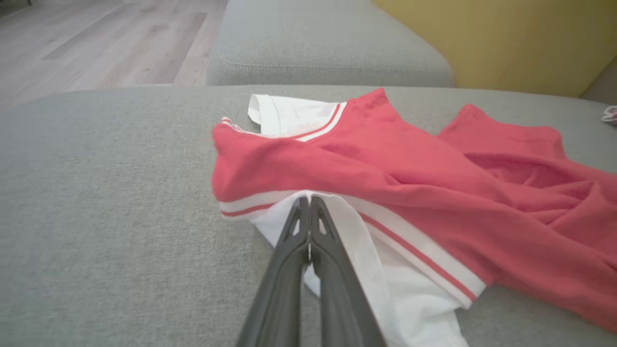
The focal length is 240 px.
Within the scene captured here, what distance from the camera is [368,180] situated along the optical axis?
120 mm

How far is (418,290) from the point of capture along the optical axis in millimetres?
126

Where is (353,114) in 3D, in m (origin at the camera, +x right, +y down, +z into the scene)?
(0.043, -0.067, 0.224)

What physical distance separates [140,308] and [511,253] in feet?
0.66

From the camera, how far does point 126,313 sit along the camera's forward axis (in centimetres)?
11.7

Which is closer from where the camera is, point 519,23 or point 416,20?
point 519,23

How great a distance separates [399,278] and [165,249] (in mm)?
138

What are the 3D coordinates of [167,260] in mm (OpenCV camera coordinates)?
(-83, 45, 137)

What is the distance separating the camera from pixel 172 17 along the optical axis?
1680 millimetres

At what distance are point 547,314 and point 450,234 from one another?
0.08 m

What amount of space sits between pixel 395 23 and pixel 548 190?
2.351 ft

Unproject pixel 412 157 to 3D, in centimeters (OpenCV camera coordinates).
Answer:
(6.9, -1.8, 15.4)

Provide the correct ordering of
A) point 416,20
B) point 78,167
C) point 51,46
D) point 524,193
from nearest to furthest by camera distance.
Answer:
point 524,193 < point 78,167 < point 416,20 < point 51,46

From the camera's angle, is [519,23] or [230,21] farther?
[230,21]

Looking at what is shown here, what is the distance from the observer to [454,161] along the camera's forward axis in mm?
151

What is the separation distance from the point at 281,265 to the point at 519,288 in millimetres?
156

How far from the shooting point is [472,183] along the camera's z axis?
13.3 centimetres

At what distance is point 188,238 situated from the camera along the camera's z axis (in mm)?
147

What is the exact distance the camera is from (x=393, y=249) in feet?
0.45

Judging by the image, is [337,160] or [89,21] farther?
[89,21]

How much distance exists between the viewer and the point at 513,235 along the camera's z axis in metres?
0.12

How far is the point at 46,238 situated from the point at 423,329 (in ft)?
0.76

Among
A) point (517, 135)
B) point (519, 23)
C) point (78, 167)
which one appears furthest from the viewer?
point (519, 23)
